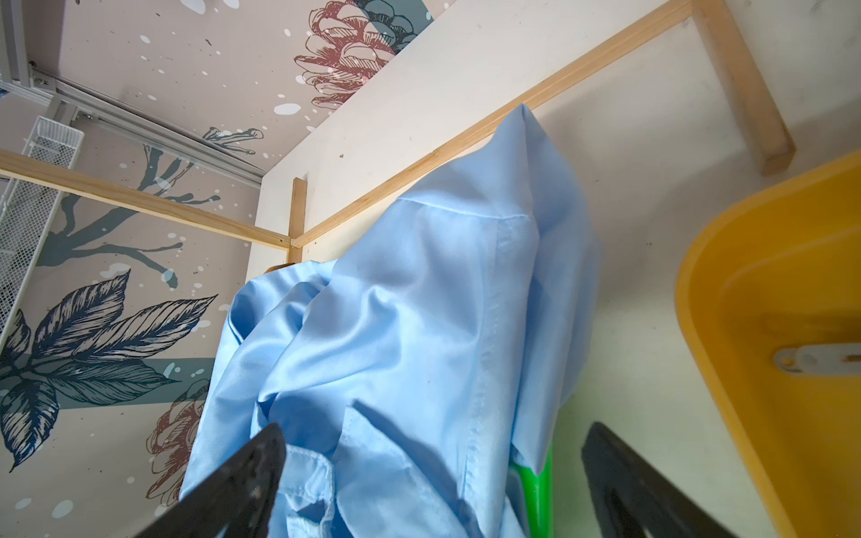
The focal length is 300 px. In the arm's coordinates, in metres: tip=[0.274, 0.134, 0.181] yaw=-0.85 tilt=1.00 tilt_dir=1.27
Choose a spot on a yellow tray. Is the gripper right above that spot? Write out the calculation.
Yellow tray: at (769, 275)
Going straight down, the gripper lands at: (503, 423)
Error right in the picture: about 0.111 m
Error up in the picture: about 0.069 m
Picture right, in the arm's axes = (cos(yaw), sin(yaw)) = (cos(-0.85), sin(-0.85)) = (0.660, -0.751)
Picture up, in the arm's axes = (-sin(yaw), cos(yaw)) = (0.751, 0.660)
Move = error right * picture right + error up * picture up = 0.111 * (0.660, -0.751) + 0.069 * (0.751, 0.660) = (0.125, -0.038) m
Target = tip + move = (0.274, 0.134) + (0.125, -0.038) = (0.399, 0.096) m
Distance to move = sqrt(0.125^2 + (-0.038)^2) = 0.131 m
Lined up (within 0.02 m)? 0.131 >= 0.02, so no
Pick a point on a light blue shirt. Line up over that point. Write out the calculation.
Light blue shirt: at (408, 353)
Going straight down, the gripper lands at: (503, 423)
Error right in the picture: about -0.054 m
Error up in the picture: about 0.028 m
Picture right, in the arm's axes = (cos(yaw), sin(yaw)) = (cos(-0.85), sin(-0.85)) = (0.660, -0.751)
Picture up, in the arm's axes = (-sin(yaw), cos(yaw)) = (0.751, 0.660)
Move = error right * picture right + error up * picture up = -0.054 * (0.660, -0.751) + 0.028 * (0.751, 0.660) = (-0.015, 0.059) m
Target = tip + move = (0.274, 0.134) + (-0.015, 0.059) = (0.259, 0.193) m
Distance to move = sqrt((-0.015)^2 + 0.059^2) = 0.061 m
Lined up before the move (within 0.02 m)? 0.061 >= 0.02, so no
